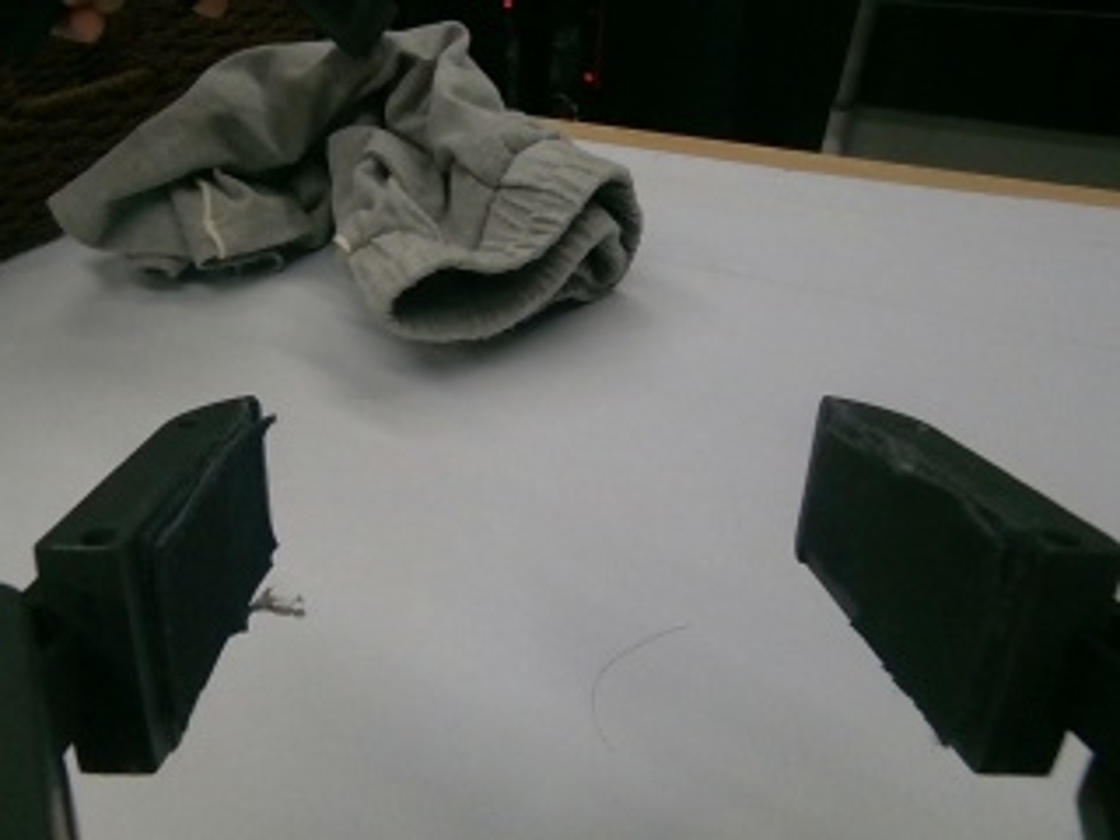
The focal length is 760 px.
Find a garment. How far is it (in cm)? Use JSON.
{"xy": [320, 148], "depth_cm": 37.4}
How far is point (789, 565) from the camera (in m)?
0.211
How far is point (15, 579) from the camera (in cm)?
21.8
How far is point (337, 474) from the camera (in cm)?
25.1
